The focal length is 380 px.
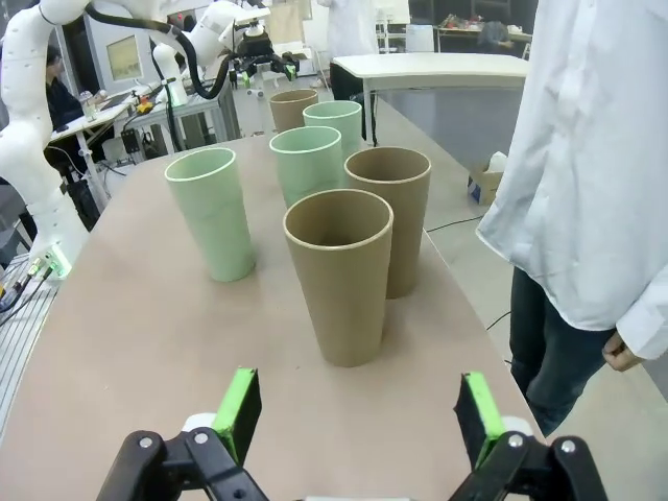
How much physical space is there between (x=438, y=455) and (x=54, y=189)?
91.3 centimetres

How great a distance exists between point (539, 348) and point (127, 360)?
0.855 m

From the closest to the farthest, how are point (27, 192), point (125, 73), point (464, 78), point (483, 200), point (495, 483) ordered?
point (495, 483)
point (27, 192)
point (464, 78)
point (483, 200)
point (125, 73)

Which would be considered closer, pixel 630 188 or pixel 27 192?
pixel 630 188

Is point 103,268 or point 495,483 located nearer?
point 495,483

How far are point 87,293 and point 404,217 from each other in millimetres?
493

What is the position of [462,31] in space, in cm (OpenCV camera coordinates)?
(222.9, -400.6, 535.5)

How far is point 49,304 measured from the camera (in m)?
0.703

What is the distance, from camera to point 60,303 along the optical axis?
1.616 feet

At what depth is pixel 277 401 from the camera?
34.6 cm

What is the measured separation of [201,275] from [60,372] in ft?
0.816

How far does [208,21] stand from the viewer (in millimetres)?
710

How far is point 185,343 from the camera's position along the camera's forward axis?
41.2cm

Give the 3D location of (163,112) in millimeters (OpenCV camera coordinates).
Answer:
(-1071, -941, 2038)

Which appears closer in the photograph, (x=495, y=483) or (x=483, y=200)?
(x=495, y=483)

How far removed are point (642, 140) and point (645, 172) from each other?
0.126 ft

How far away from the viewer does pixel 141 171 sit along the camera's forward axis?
0.871 m

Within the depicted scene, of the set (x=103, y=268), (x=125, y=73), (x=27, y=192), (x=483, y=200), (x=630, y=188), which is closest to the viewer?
(x=630, y=188)

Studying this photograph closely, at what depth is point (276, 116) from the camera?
626 mm

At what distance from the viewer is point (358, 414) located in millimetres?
327

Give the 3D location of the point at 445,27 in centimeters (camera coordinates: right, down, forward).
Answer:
(190.7, -404.8, 535.5)

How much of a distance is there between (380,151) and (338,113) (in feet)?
0.689

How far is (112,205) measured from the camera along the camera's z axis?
2.419 ft
